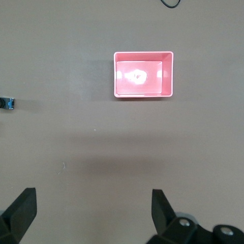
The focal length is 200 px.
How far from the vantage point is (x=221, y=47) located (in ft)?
1.837

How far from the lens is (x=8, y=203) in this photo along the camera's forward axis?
22.30 inches

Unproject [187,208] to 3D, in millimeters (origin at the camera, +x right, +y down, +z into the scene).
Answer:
(198, 261, 604)

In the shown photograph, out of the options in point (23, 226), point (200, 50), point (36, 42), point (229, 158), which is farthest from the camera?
point (229, 158)

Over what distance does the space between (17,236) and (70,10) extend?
55.6cm

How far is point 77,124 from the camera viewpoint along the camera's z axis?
55.5 cm

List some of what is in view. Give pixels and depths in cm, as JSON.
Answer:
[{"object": "pink-red box", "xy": [144, 76], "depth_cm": 55.2}]

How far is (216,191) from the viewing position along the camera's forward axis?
1.984ft

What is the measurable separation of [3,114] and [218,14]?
2.162 feet

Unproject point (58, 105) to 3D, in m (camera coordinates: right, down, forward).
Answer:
(-0.179, -0.047, 0.546)

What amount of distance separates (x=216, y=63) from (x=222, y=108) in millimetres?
129

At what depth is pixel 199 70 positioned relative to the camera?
22.19 inches

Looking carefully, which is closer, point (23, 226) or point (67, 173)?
point (23, 226)

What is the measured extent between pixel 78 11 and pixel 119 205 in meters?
0.565

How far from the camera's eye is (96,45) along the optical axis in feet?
1.760

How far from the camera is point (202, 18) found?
0.548 meters

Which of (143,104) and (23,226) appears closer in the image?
(23,226)

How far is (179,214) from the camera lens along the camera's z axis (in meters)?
0.604
